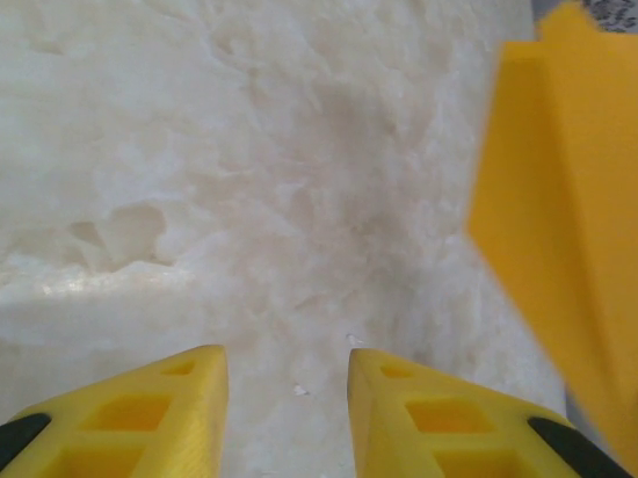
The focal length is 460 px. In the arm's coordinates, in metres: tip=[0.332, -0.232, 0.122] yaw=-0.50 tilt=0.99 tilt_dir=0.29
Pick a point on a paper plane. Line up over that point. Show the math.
Paper plane: pixel (571, 223)
Going straight down, the gripper lands at: (73, 331)
Error right in the image ≈ 0.169 m
Error up in the image ≈ 0.047 m
Image right, in the arm's axes = (cos(yaw), sin(yaw)) = (cos(-0.50), sin(-0.50)) = (0.878, -0.479)
Image up, in the arm's axes = (-sin(yaw), cos(yaw)) = (0.479, 0.878)
Move = error right * image right + error up * image up = 0.169 * (0.878, -0.479) + 0.047 * (0.479, 0.878) = (0.171, -0.040) m
Target = tip + move = (0.332, -0.232) + (0.171, -0.040) = (0.503, -0.272) m
Length of the move = sqrt(0.171^2 + (-0.040)^2) = 0.176 m
Lined up before moving (within 0.02 m)? 0.176 >= 0.02, so no
